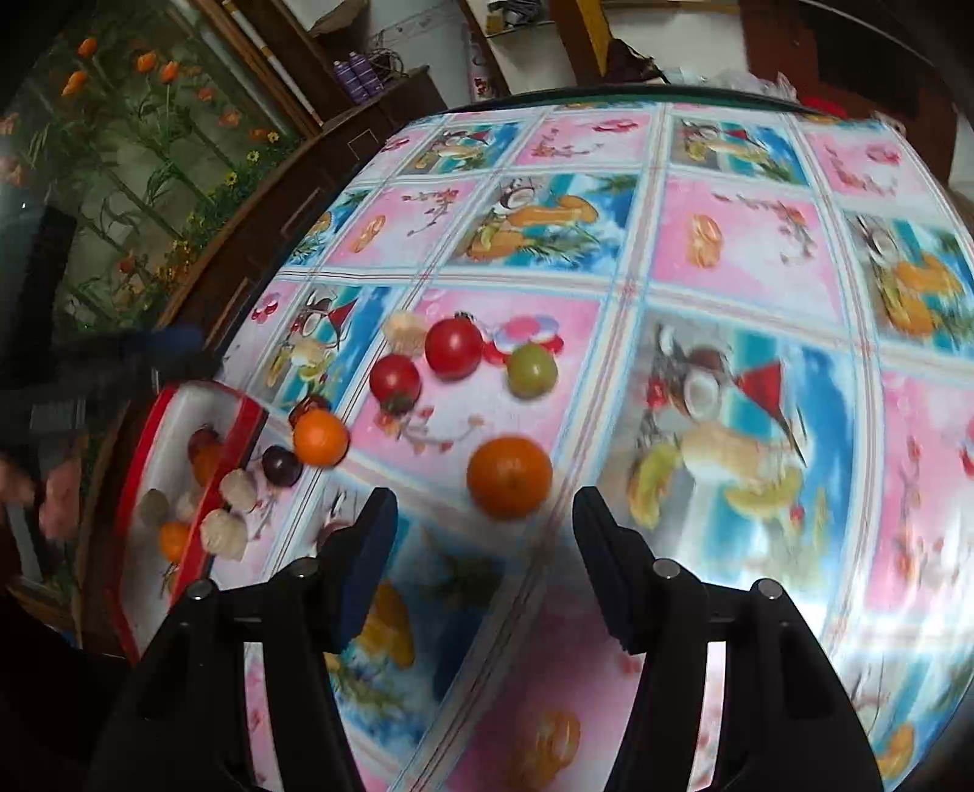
(1) need width of the fruit at (x=509, y=474)
Solution: 0.033 m.
